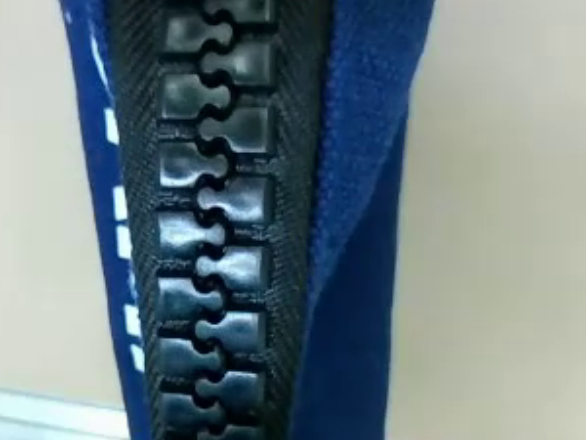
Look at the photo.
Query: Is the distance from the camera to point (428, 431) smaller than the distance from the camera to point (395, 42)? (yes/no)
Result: no
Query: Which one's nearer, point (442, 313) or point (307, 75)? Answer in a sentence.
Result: Measured from the camera, the closer of point (442, 313) and point (307, 75) is point (307, 75).
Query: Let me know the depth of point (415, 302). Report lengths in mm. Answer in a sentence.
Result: Judging by eye, point (415, 302) is 352 mm from the camera.
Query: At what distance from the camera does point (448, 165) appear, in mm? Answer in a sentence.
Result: The distance from the camera to point (448, 165) is 328 mm.
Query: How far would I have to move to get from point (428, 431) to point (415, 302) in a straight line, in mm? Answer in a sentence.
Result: The Euclidean distance from point (428, 431) to point (415, 302) measures 82 mm.
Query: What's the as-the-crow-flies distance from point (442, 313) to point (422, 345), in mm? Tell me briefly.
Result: Straight-line distance, point (442, 313) to point (422, 345): 20 mm.
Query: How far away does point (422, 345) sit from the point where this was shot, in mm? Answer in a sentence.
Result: Point (422, 345) has a depth from the camera of 361 mm.
